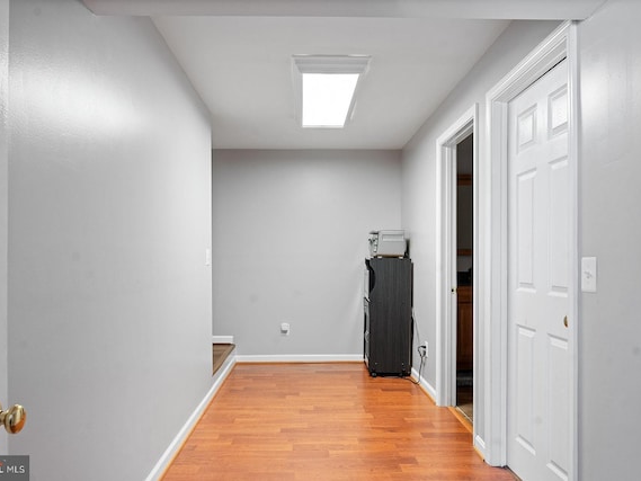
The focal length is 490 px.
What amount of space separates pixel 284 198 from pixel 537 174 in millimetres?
3609

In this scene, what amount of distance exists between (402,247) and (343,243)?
914 mm

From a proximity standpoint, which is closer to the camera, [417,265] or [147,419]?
[147,419]

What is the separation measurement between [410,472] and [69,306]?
6.65ft

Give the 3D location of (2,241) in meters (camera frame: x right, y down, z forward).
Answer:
(-0.65, 0.00, 1.00)

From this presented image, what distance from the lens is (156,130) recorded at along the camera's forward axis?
2.62 meters

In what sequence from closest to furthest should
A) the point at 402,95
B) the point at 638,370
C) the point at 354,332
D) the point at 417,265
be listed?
1. the point at 638,370
2. the point at 402,95
3. the point at 417,265
4. the point at 354,332

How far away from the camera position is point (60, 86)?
1.56 m

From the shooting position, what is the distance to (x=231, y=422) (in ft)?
11.7

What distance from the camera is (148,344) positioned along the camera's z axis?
8.09ft

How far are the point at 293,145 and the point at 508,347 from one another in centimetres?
349

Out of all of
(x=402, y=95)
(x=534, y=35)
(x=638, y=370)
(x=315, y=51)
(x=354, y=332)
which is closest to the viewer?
(x=638, y=370)

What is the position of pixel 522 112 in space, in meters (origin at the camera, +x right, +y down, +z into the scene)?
(1.08, -0.69, 2.66)

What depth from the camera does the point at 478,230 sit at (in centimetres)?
306

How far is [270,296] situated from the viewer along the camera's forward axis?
18.8 ft

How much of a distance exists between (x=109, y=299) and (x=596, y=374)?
1890mm

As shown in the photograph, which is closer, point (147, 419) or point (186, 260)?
point (147, 419)

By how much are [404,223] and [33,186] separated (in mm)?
4496

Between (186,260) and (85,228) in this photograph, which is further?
(186,260)

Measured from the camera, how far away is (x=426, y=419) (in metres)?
3.66

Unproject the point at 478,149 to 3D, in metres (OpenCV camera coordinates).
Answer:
(0.97, -0.56, 3.08)

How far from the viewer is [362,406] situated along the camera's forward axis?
13.1ft

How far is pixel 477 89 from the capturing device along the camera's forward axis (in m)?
3.16
